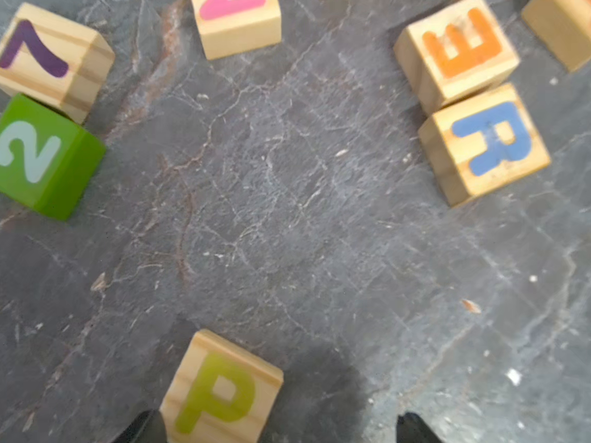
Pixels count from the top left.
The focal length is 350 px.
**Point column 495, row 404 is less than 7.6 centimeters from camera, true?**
No.

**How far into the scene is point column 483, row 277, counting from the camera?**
Approx. 12.5 centimeters.

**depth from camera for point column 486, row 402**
Approx. 11.7 centimeters.

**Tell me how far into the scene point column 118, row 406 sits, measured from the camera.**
Approx. 11.0 centimeters.

